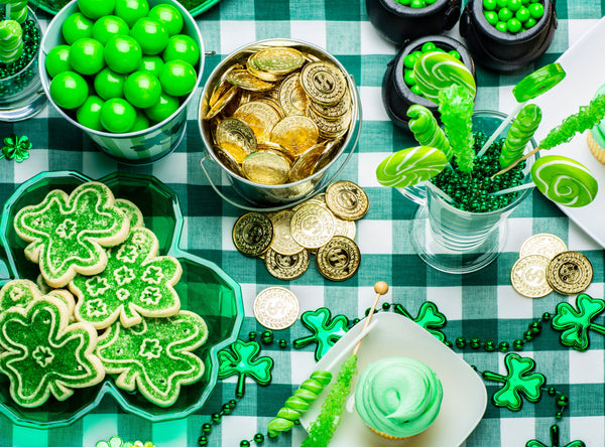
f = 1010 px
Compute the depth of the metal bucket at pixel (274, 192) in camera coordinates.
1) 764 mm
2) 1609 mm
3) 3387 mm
1
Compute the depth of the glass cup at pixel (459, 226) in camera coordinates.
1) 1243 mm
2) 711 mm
2
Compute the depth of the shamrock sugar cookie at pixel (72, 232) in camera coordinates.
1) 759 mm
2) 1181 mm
1
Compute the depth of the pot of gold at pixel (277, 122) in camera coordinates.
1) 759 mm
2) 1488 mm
1
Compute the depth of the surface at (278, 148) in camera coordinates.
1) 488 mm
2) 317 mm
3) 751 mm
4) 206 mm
3
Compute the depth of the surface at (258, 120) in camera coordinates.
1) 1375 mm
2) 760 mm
2
